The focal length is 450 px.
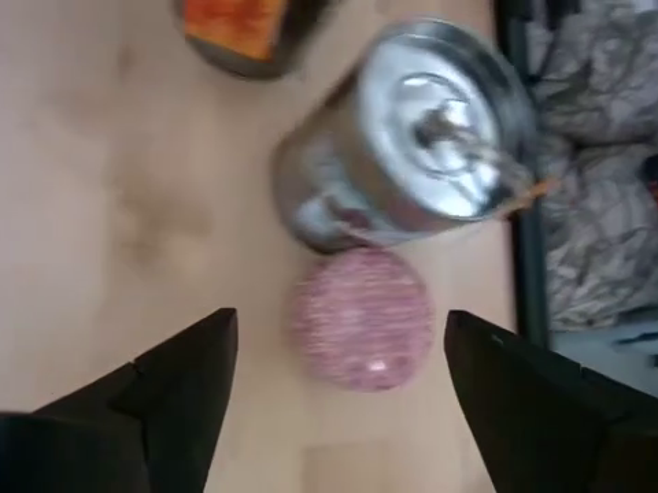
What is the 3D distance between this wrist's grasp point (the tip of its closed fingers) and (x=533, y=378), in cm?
4.7

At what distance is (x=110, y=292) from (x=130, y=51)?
115mm

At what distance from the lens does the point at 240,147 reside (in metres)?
0.225

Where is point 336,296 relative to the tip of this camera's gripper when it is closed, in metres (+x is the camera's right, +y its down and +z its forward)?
(0.001, 0.002, 0.090)

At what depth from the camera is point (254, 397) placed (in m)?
0.210

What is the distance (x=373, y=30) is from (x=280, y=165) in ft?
0.376

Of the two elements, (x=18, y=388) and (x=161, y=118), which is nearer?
(x=18, y=388)

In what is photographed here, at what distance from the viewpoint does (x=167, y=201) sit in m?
0.205

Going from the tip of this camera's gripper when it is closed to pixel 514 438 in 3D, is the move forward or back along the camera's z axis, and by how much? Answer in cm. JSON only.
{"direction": "back", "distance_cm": 3.0}

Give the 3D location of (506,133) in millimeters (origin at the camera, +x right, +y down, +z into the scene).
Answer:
(70, -45, 182)

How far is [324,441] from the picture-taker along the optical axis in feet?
0.729

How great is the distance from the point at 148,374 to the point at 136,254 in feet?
0.464

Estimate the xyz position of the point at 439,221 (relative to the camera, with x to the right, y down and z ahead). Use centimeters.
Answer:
(4.0, -0.9, 16.7)

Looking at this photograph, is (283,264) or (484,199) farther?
(283,264)

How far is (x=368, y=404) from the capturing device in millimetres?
236

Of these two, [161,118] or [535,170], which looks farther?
[161,118]

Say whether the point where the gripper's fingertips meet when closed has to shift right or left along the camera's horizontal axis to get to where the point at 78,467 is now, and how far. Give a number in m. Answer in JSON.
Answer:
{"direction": "left", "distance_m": 0.028}

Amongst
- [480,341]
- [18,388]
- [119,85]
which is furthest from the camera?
[119,85]

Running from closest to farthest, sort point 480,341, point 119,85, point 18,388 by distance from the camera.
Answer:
point 480,341 < point 18,388 < point 119,85

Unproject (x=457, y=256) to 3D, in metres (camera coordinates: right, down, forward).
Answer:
(0.078, 0.006, 0.278)

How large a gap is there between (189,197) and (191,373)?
0.151 m

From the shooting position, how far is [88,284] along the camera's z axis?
0.606 feet

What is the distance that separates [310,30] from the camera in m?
0.202

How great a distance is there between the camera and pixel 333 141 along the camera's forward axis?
0.571 ft

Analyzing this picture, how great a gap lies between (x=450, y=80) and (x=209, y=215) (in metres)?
0.122

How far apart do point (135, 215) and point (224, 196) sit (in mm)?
43

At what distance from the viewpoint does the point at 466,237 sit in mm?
284
